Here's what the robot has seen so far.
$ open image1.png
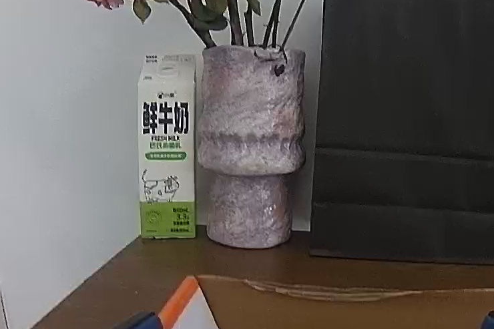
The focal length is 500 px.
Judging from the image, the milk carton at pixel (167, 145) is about 23.6cm long.
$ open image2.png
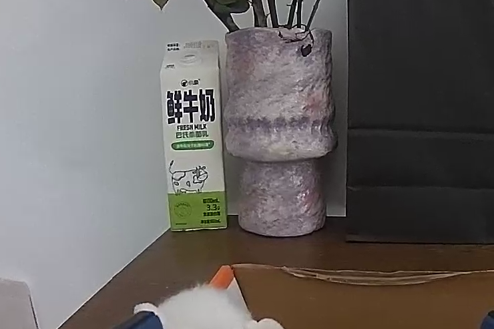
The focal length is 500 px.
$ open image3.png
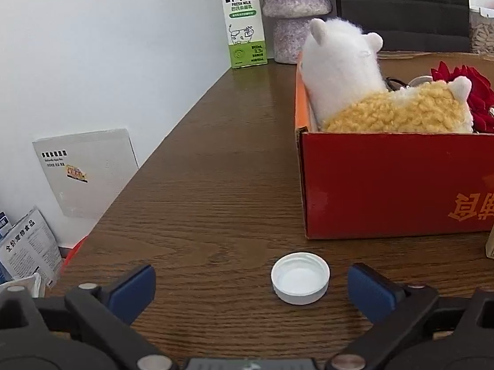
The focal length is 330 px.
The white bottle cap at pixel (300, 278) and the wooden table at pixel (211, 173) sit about 14.8cm from each other.
